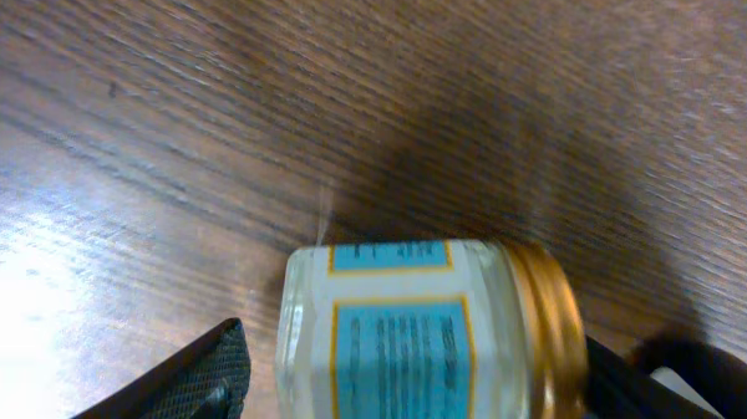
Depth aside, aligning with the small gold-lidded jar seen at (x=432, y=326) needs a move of 1 centimetre to the right and 2 centimetres up.
